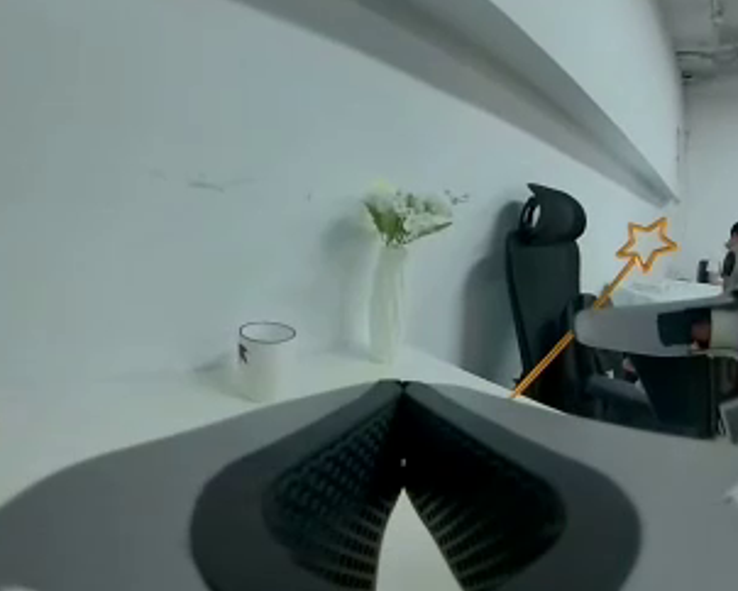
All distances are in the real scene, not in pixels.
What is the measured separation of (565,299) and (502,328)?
22.1 cm

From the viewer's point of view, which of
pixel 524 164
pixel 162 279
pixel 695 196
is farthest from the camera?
pixel 695 196

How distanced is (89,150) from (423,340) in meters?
0.766

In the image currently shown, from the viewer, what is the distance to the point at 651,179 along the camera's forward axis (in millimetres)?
2292

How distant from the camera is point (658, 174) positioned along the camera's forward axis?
210.0 centimetres

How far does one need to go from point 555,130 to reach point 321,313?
1111 mm

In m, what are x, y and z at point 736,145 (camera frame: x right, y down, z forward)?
(4.292, -1.481, 2.865)

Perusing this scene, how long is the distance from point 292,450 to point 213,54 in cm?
55.7

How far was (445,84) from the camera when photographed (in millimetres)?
744

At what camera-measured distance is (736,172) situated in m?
2.935

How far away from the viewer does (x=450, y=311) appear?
0.952 metres

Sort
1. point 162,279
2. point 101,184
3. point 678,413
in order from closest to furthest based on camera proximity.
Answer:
1. point 678,413
2. point 101,184
3. point 162,279

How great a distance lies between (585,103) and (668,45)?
2.907m

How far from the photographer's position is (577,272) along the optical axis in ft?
3.776

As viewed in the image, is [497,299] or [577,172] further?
[577,172]

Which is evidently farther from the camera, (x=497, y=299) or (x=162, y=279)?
(x=497, y=299)

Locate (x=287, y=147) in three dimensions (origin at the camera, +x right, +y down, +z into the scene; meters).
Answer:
(-0.136, -0.234, 0.556)

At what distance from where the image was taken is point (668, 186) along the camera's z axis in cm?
250.3

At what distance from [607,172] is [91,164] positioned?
214.6cm

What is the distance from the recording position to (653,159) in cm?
187.8

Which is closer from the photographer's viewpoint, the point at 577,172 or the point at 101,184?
the point at 101,184

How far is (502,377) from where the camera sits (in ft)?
4.066

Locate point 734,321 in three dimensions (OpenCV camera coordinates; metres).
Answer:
(0.206, 0.028, 0.160)
